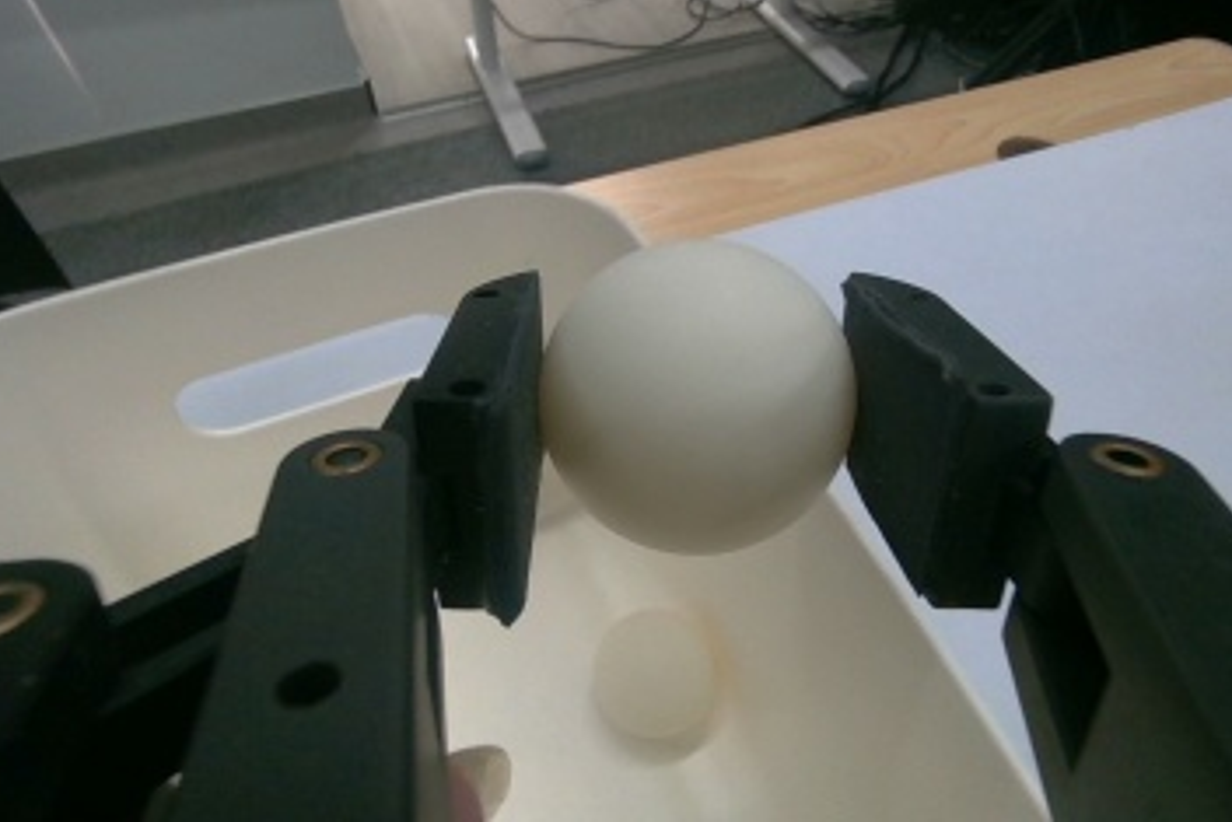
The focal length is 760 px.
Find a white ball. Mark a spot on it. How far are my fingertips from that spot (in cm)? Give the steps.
Where the fingertips would meet: pixel (677, 369), depth ≈ 10.8 cm
White ball: pixel (698, 376), depth ≈ 9.8 cm
Ahead = object depth - fingertip depth = 9.8 - 10.8 = -1.0 cm
Right of the fingertips ≈ 0.2 cm
Down from the fingertips ≈ 0.1 cm
Straight-line distance = √(ahead² + right² + down²) = √((-1.0)² + 0.2² + 0.1²) = 1.0 cm
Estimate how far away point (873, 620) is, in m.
0.151
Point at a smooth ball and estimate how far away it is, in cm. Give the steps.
Location: (652, 666)
Edge pixels: (654, 610), (654, 739)
Apparent size = 739 - 610 = 129 px
True size ≈ 4.4 cm
Depth = focal length · true size / apparent size = 760 · 4.4 / 129 = 25.9 cm
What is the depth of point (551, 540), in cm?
30.3
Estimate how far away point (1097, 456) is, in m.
0.077
